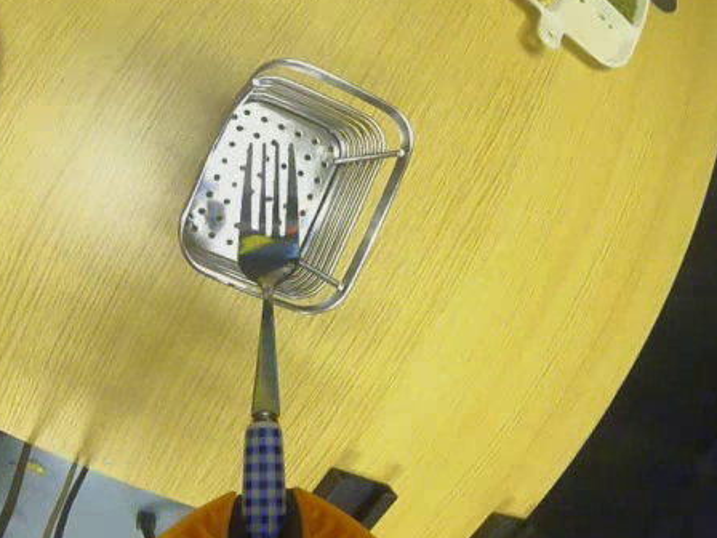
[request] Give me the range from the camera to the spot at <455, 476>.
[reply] About 38.7cm.
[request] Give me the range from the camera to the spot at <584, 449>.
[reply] About 43.1cm.
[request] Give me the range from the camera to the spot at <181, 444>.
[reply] About 31.1cm.
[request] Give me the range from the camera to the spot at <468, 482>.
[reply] About 39.3cm.
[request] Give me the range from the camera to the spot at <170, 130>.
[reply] About 28.0cm.
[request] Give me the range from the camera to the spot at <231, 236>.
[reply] About 29.1cm.
